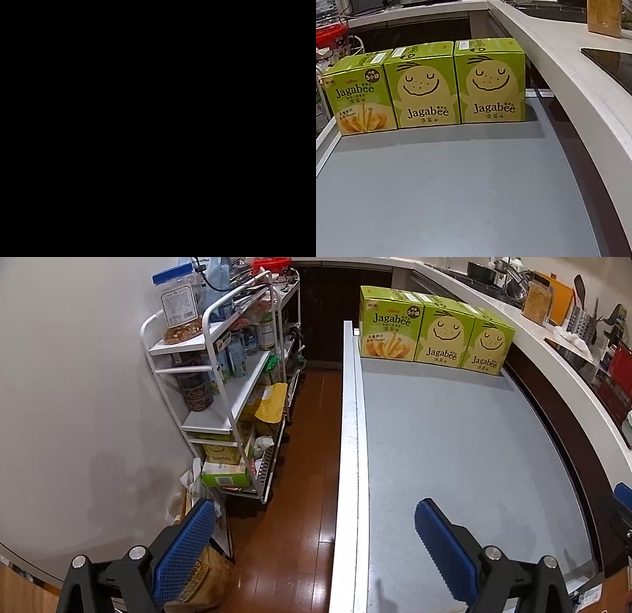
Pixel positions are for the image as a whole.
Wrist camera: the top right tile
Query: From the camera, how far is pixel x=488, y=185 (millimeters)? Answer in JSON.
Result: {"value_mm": 335}
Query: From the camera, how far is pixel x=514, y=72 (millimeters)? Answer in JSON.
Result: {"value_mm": 422}
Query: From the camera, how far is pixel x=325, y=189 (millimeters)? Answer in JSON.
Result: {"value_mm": 342}
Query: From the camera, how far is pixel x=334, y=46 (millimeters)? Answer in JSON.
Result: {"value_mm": 1081}
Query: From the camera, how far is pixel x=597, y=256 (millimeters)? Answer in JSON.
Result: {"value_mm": 240}
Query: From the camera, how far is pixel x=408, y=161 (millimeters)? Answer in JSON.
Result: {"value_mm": 386}
